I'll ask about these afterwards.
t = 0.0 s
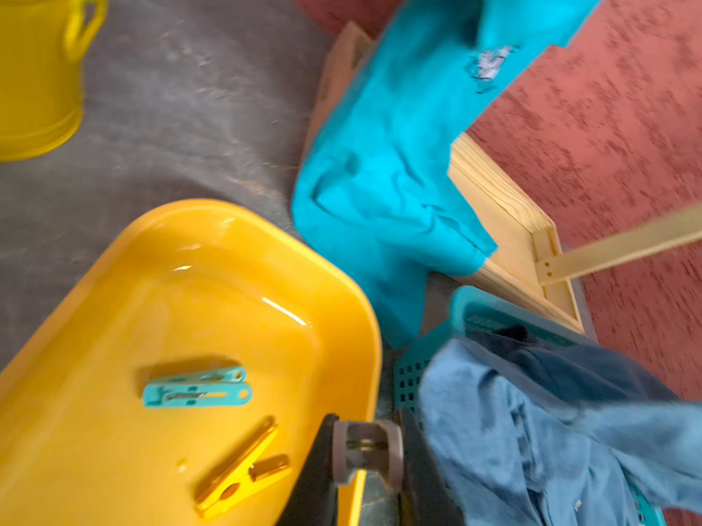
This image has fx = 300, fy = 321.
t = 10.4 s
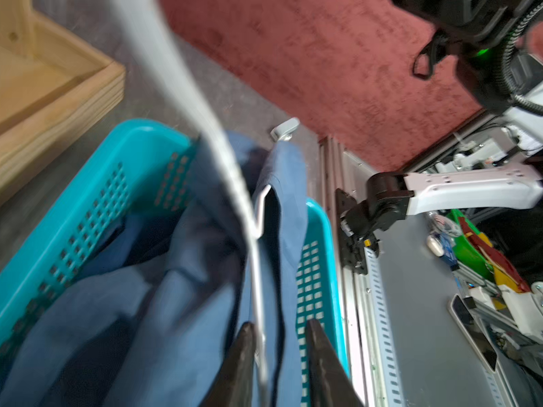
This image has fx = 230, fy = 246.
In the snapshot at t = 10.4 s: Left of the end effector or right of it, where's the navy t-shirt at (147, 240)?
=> left
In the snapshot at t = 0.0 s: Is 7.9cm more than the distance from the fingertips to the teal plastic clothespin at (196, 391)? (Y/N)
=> N.
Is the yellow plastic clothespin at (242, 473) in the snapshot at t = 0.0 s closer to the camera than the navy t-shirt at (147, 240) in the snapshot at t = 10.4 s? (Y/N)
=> Y.
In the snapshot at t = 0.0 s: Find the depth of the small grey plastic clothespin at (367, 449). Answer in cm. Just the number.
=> 7.5
